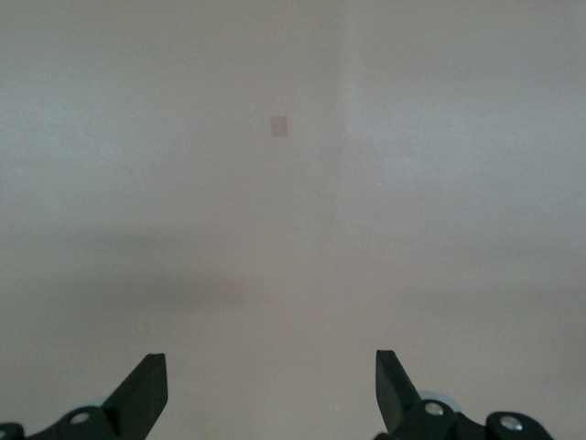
How far does the camera sit from the point at <517, 102>? (Unit: cm) Round it.
Answer:
Approximately 55 centimeters.
How far does the point at <517, 102> sit from the point at <438, 386>? (Unit: cm) Round it.
Answer:
Approximately 48 centimeters.
How far back from the lens is the point at <334, 264>? (Unit: cm) Round it.
Answer:
Approximately 57 centimeters.
Along the viewing direction, how far away is the point at <526, 412>? (Unit: cm) Round it.
Answer:
Approximately 61 centimeters.
